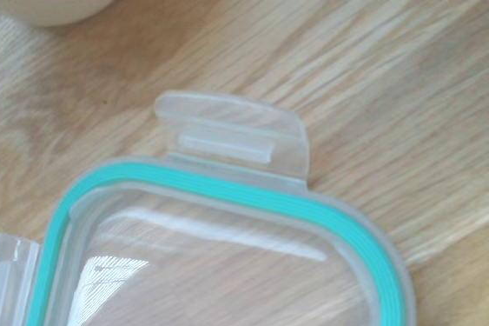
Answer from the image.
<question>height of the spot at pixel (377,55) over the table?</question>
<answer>Roughly 0.0 cm</answer>
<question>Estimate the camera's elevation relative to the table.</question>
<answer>Roughly 16.2 cm</answer>
